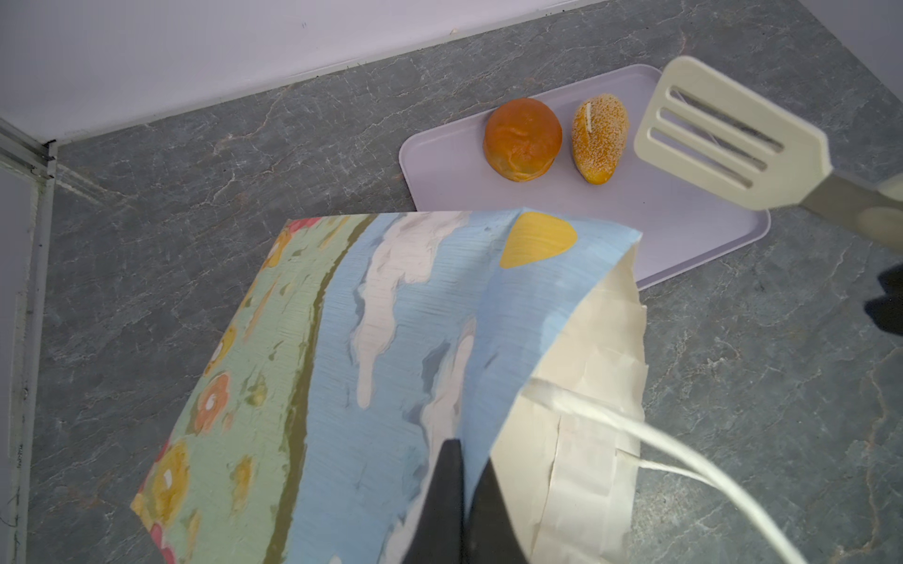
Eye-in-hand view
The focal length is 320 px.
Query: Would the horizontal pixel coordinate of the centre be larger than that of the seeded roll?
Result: no
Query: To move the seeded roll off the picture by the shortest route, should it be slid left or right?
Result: right
